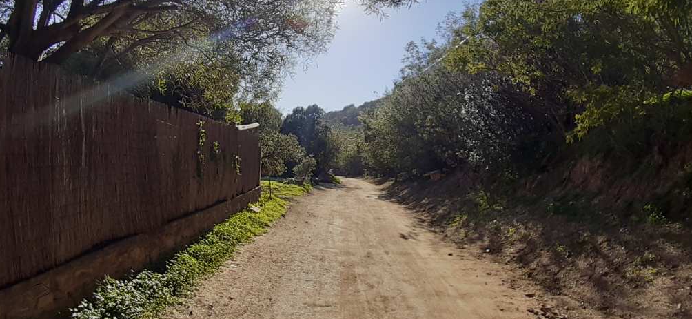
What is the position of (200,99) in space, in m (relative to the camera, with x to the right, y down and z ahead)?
(-4.23, -1.74, 15.17)

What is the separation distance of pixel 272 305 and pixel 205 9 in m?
5.39

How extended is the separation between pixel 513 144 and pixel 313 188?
56.9 feet

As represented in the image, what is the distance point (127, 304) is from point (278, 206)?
37.4 feet

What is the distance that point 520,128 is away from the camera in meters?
17.6

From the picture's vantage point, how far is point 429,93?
24.7 m

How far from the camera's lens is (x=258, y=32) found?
9531 millimetres

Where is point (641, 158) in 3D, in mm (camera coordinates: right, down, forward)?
(6015, -27, 10343)

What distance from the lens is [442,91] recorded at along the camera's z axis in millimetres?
22758

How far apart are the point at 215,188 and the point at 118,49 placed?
152 inches

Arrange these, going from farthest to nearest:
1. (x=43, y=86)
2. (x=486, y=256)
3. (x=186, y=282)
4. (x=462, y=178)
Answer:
(x=462, y=178) → (x=486, y=256) → (x=186, y=282) → (x=43, y=86)

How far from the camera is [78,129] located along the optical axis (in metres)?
5.80

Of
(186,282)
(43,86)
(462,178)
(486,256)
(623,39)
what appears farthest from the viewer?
(462,178)

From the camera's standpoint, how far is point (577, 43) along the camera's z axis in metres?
9.21

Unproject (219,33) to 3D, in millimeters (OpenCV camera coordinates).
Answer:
(-2286, -2283, 9464)

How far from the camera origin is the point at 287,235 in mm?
11669

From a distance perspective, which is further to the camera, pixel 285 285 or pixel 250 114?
pixel 250 114

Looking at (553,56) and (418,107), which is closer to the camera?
(553,56)

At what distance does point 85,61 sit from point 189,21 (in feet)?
15.1

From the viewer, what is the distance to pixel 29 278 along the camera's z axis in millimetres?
4717

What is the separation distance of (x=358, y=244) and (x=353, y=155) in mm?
58623

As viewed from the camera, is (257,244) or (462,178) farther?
(462,178)

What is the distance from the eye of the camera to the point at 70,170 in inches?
219
